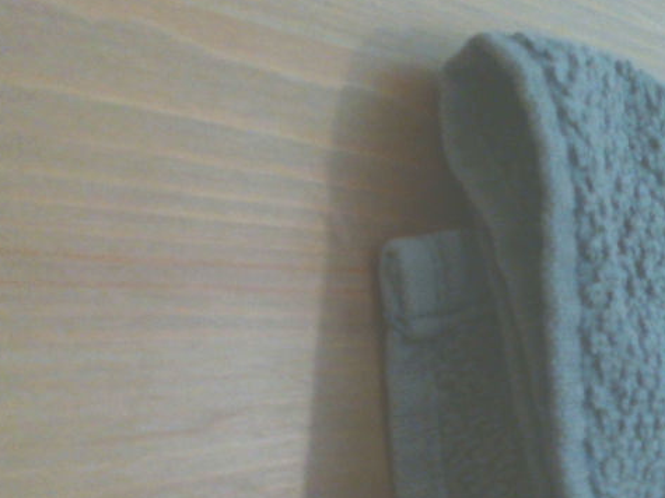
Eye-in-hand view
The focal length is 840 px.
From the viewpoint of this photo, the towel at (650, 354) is 14 cm away.
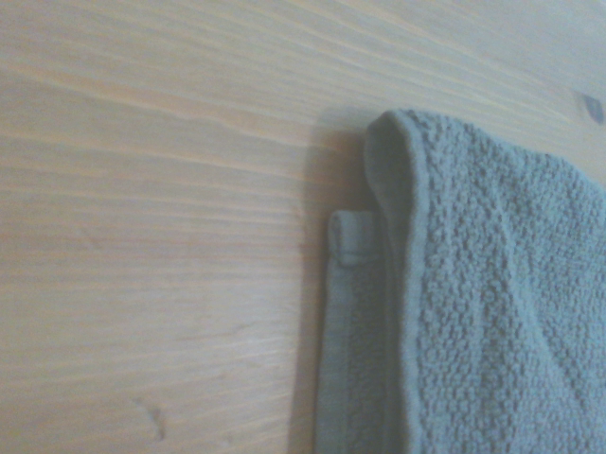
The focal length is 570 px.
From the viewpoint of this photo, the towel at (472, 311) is 17 cm away.
